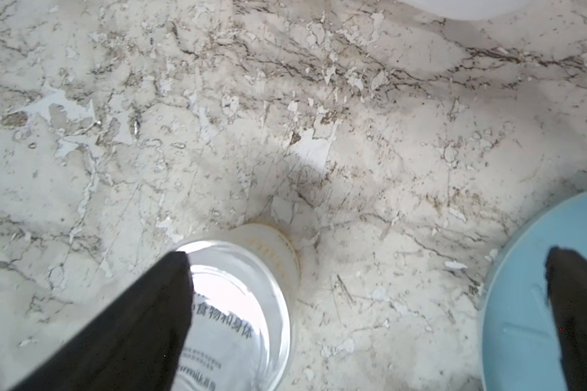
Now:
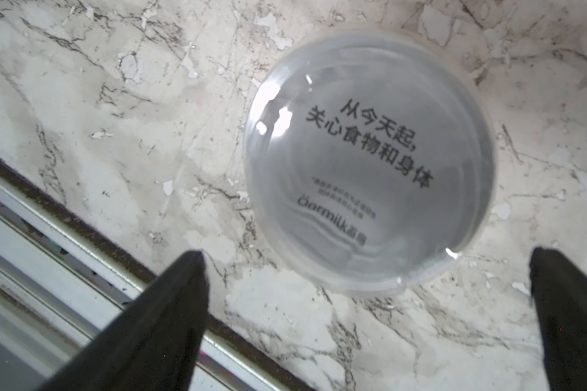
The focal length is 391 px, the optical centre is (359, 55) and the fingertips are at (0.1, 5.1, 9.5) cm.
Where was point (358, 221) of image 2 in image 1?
[210, 372]
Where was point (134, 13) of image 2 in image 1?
[64, 232]
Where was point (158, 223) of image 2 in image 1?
out of view
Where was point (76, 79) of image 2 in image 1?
[10, 294]
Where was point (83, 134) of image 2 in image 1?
[11, 345]
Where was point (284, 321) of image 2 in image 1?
out of view
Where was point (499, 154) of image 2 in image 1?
[339, 298]
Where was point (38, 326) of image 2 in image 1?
out of view
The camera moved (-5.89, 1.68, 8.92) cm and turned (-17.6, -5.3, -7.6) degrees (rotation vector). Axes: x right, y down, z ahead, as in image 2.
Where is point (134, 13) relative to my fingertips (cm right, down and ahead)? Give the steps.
Same point in image 1: (64, 232)
Lens distortion: small, but non-square pixels can throw off triangulation
Estimated depth ≈ 17.9 cm
Right of the camera = (x - centre x) * depth / focal length = (134 - 359) * 17.9 / 391 = -10.3 cm
Down from the camera = (y - centre y) * depth / focal length = (13 - 55) * 17.9 / 391 = -1.9 cm
Offset = (right, down, depth) - fingertips = (-10.3, -1.9, 17.9) - (0.1, 5.1, 9.5) = (-10.4, -7.0, 8.4) cm
Would closing now pinch that exact spot? no
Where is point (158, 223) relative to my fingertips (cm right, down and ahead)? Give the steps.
Same point in image 1: out of view, so can't triangulate
Estimated depth ≈ 19.8 cm
Right of the camera ≈ -10.2 cm
Down from the camera ≈ 8.0 cm
Offset = (right, down, depth) - fingertips = (-10.2, 8.0, 19.8) - (0.1, 5.1, 9.5) = (-10.3, 2.9, 10.3) cm
Would closing now pinch that exact spot? no
